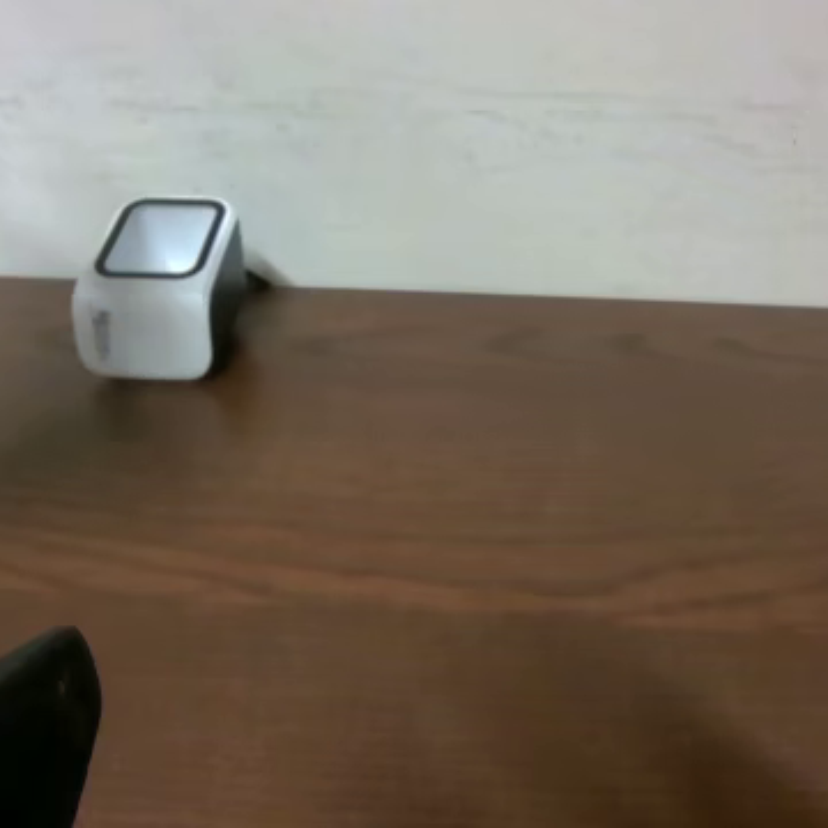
Must the jaws be moved left so they line up with the white barcode scanner? Yes or no? -> Yes.
Approach-axis distance from fingertips to the white barcode scanner, please. (Unit: cm) -> 37.4 cm.
